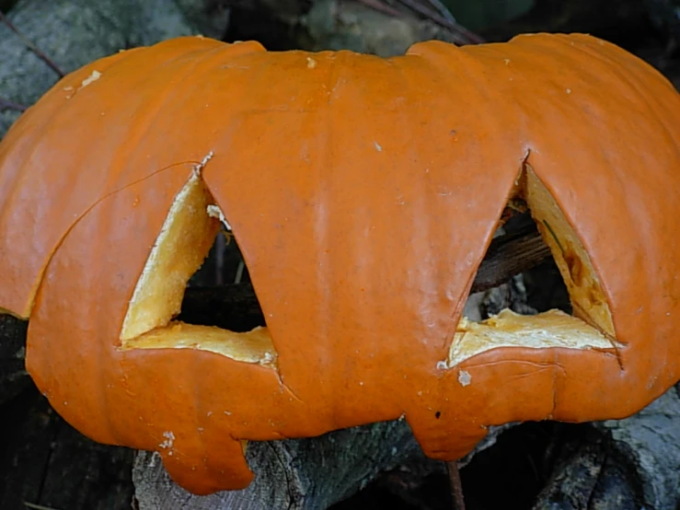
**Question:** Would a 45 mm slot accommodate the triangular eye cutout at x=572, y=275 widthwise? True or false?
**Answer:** false

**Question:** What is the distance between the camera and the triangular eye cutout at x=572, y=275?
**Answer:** The triangular eye cutout at x=572, y=275 sits about 0.422 m away.

